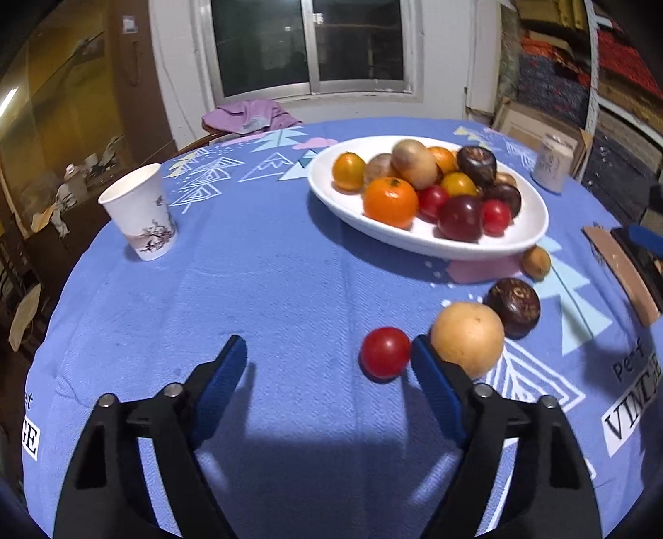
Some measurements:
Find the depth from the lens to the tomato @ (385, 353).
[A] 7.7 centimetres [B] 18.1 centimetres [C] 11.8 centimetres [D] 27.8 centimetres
C
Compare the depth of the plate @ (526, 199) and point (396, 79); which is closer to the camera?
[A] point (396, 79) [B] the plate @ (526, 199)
B
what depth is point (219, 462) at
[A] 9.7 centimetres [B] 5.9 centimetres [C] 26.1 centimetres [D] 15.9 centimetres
A
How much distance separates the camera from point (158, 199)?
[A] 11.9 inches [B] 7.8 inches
B
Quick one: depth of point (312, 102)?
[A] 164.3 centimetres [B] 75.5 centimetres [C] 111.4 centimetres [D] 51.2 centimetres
C
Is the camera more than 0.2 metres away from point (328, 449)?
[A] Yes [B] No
B
